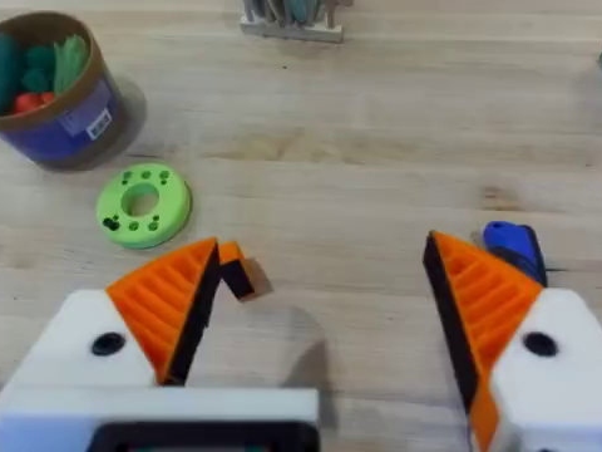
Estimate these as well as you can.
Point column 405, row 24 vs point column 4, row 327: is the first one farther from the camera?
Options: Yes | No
Yes
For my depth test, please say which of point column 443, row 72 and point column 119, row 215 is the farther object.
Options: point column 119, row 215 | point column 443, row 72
point column 443, row 72
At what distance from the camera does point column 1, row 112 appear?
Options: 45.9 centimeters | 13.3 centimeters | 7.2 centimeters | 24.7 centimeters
45.9 centimeters
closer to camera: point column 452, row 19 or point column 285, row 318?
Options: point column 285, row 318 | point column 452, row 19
point column 285, row 318
